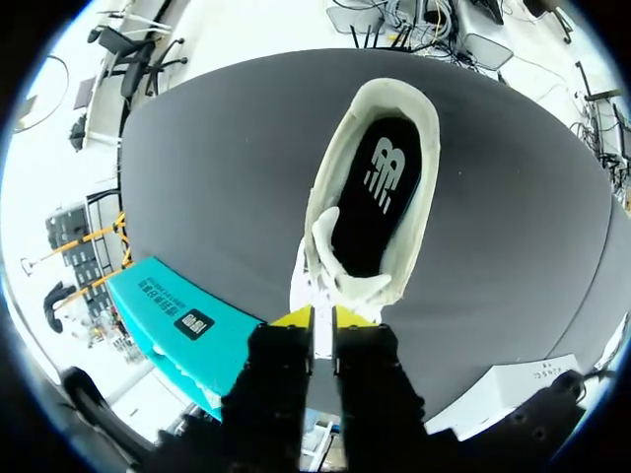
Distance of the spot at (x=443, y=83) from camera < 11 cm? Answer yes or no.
no
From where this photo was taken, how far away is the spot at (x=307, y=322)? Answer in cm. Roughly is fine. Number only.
9
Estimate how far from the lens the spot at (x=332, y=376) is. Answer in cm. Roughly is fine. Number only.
32
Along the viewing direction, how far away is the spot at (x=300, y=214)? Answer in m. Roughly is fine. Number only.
0.24
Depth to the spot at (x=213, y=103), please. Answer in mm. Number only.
238
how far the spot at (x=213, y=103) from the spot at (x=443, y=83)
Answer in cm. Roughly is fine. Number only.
31
